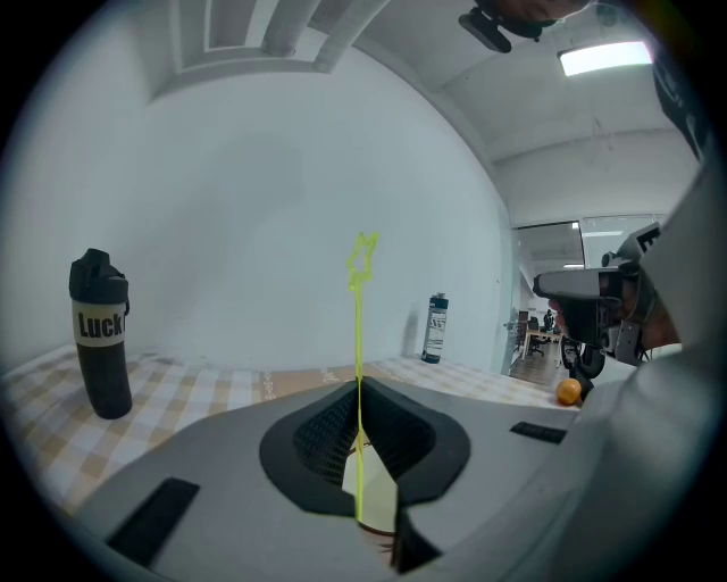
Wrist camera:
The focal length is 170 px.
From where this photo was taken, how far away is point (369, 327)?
Approximately 557mm.
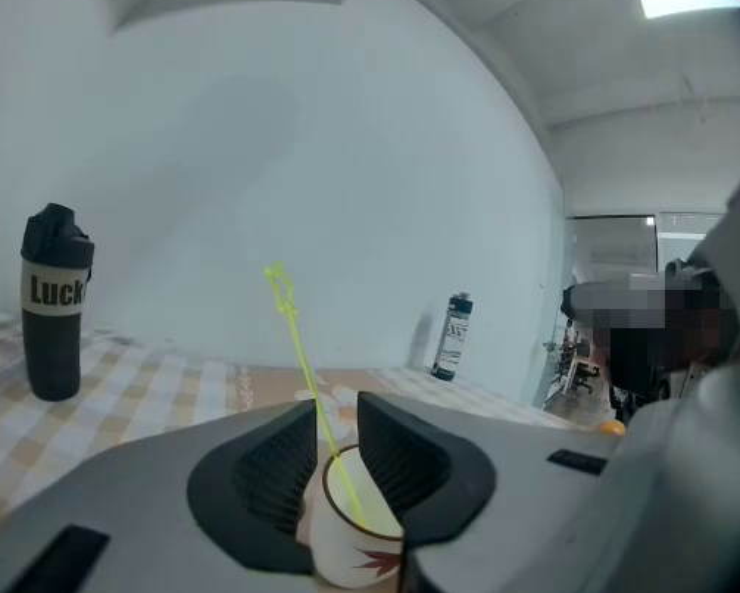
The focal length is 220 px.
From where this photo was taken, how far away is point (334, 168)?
Approximately 477mm.
